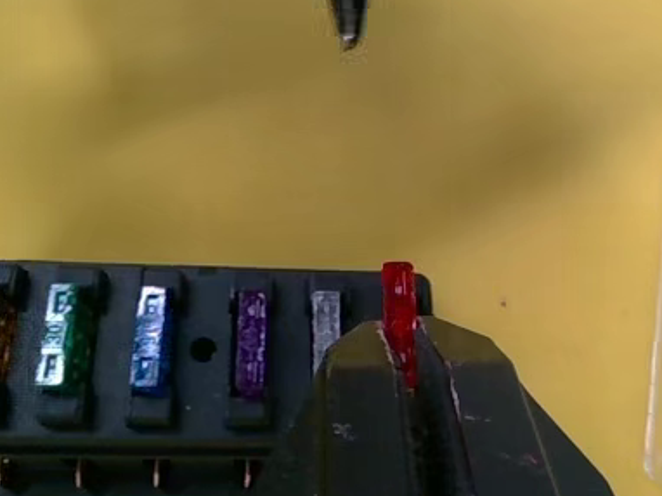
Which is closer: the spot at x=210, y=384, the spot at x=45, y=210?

The spot at x=210, y=384.

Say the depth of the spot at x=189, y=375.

Approximately 0.126 m.

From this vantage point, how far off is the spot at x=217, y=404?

Approximately 0.125 m.

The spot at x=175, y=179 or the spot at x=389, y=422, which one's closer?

The spot at x=389, y=422.

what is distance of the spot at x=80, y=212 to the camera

Approximately 0.163 m.

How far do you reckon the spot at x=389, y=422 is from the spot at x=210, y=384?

Approximately 0.064 m.

